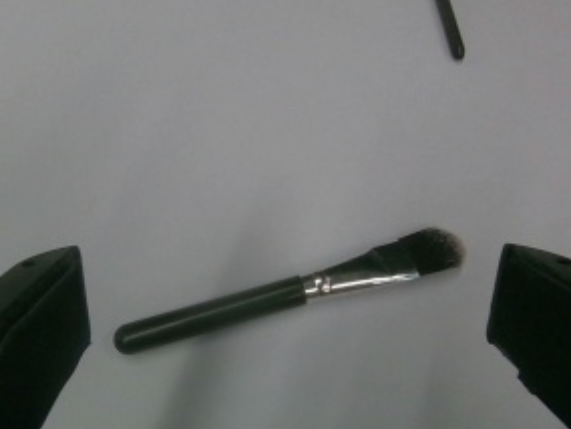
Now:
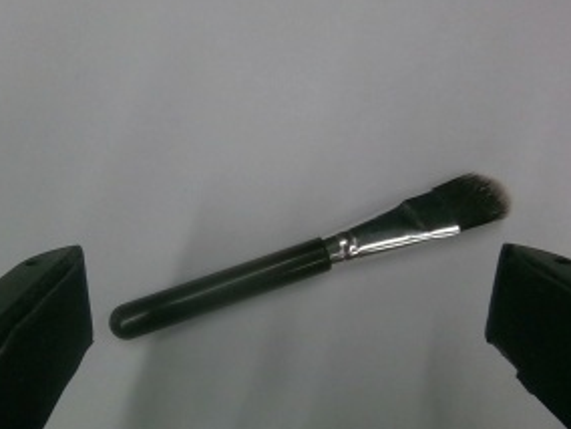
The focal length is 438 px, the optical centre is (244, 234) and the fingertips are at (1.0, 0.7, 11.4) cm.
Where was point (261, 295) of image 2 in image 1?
[246, 323]
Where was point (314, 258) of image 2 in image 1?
[292, 293]
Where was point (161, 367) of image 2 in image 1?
[160, 383]
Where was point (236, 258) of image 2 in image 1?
[225, 290]
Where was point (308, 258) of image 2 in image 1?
[287, 293]
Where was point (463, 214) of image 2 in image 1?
[422, 261]
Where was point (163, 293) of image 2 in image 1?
[162, 315]
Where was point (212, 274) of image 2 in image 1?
[204, 302]
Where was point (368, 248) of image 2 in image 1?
[339, 287]
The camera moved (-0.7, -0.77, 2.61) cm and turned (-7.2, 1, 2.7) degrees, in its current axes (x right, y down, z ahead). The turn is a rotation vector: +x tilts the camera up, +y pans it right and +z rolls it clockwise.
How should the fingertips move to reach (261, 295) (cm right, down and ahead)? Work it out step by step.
Match in image 1: (246, 323)
Lens distortion: small
Without the rotation = (246, 323) rotated by (7.2, -1, -2.7) degrees = (241, 267)
Parallax in y = 267 - 295 = -28 px
Pixels from centre = 267 - 234 = 33 px
Depth = (focal length × move down - pixels from centre × move ahead) / parallax = (438 × (-0.77) - 33 × 2.61) / (-28) = (-337.26 - 86.13) / (-28) = -423.39 / (-28) = 15.1 cm
Right of the camera = (x - centre x) × depth / focal length = (261 - 244) × 15.1 / 438 = 0.6 cm
Down from the camera = (y - centre y) × depth / focal length = (295 - 234) × 15.1 / 438 = 2.1 cm
From the fingertips = (right, down, depth) - fingertips = (0.6, 2.1, 15.1) - (1.0, 0.7, 11.4) = (-0.4, 1.4, 3.7) cm
Between the fingers? no
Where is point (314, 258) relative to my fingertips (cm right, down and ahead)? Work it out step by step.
Match in image 1: (292, 293)
Lens distortion: small
Without the rotation = (292, 293) rotated by (7.2, -1, -2.7) degrees = (285, 235)
Parallax in x = 285 - 314 = -29 px
Pixels from centre = 285 - 244 = 41 px
Depth = (focal length × move right - pixels from centre × move ahead) / parallax = (438 × (-0.7) - 41 × 2.61) / (-29) = (-306.6 - 107.01) / (-29) = -413.61 / (-29) = 14.3 cm
Right of the camera = (x - centre x) × depth / focal length = (314 - 244) × 14.3 / 438 = 2.3 cm
Down from the camera = (y - centre y) × depth / focal length = (258 - 234) × 14.3 / 438 = 0.8 cm
From the fingertips = (right, down, depth) - fingertips = (2.3, 0.8, 14.3) - (1.0, 0.7, 11.4) = (1.3, 0.1, 2.9) cm
Between the fingers? no
